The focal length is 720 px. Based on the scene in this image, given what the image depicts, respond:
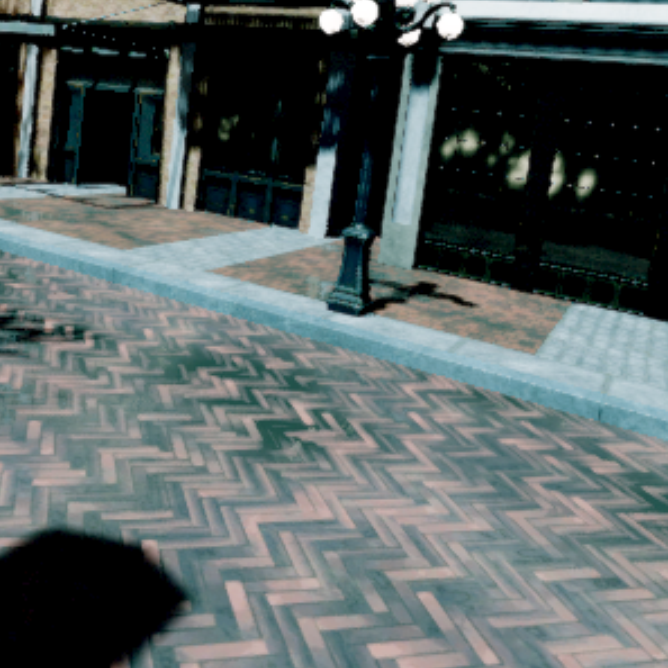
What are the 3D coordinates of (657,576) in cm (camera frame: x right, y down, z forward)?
(159, 115, 413)

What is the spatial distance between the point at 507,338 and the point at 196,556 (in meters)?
4.83

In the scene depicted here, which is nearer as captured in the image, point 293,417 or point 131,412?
point 131,412

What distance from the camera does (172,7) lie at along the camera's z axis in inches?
483

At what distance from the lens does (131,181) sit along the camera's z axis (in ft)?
44.6

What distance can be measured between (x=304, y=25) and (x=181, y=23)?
2.33 m

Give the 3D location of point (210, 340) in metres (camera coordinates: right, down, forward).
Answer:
(-1.12, 0.03, 6.51)

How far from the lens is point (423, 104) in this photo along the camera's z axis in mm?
9853

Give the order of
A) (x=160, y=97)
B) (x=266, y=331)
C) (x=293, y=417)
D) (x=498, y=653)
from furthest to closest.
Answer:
(x=160, y=97) → (x=266, y=331) → (x=293, y=417) → (x=498, y=653)

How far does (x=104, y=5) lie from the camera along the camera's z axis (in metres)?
12.9

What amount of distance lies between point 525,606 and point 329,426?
1841 millimetres

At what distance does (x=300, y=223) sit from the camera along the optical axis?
12.2 metres

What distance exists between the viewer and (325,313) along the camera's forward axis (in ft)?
24.3

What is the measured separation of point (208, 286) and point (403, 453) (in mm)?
3530

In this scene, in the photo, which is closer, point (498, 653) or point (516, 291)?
point (498, 653)

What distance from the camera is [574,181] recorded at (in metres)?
9.44

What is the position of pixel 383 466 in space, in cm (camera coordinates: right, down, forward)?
(28, 77, 476)

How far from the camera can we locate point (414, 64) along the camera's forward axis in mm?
9701

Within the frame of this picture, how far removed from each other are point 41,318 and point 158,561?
11.9ft

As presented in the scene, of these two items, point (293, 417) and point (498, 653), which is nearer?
point (498, 653)

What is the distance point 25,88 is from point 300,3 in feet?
22.2

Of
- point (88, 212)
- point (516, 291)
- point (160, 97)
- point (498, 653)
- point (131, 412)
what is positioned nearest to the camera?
point (498, 653)

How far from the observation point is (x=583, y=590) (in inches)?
153
